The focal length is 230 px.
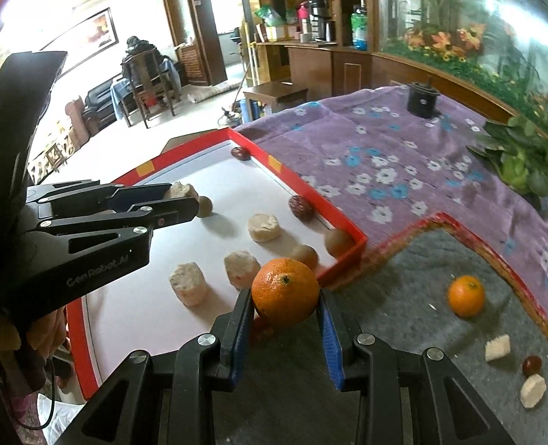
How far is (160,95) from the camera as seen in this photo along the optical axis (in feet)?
8.460

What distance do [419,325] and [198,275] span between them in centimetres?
16.9

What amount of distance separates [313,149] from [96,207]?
0.263 metres

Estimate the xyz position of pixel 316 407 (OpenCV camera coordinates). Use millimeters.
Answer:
(26, 117, 112)

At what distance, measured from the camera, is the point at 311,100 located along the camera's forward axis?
1320 mm

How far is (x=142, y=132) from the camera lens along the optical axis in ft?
7.806

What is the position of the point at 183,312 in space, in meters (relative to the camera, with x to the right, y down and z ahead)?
(-0.073, 0.071, 0.167)

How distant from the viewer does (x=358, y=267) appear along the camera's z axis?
176mm

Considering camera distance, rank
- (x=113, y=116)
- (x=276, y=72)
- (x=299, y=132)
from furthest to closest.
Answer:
(x=113, y=116)
(x=276, y=72)
(x=299, y=132)

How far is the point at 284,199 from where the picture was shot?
9.46 inches

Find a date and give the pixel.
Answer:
[532,363]

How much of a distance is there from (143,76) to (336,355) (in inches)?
120.06

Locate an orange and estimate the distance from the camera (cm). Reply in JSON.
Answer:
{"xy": [284, 291], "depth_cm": 10.1}

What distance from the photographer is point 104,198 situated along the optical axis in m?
0.134

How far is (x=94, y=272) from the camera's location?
7.2cm

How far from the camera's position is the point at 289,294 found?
0.101 m

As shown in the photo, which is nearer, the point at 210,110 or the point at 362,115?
the point at 362,115

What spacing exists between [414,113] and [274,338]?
1.524 feet

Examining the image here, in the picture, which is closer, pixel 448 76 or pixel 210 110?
pixel 448 76

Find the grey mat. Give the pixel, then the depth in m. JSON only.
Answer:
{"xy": [411, 331], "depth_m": 0.136}
